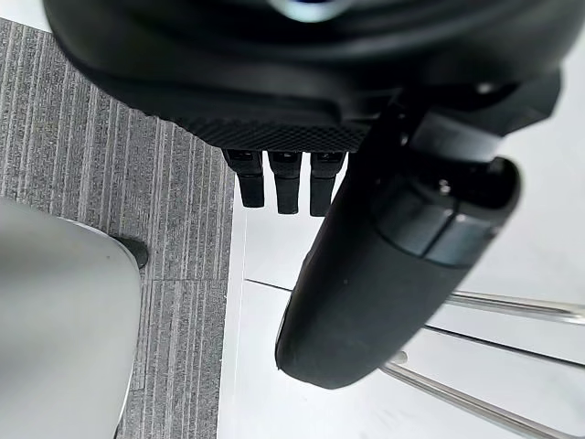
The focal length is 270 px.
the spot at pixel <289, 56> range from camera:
1.7 inches
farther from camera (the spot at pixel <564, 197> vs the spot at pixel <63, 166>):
the spot at pixel <63, 166>
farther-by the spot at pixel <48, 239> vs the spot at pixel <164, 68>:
3.3 inches
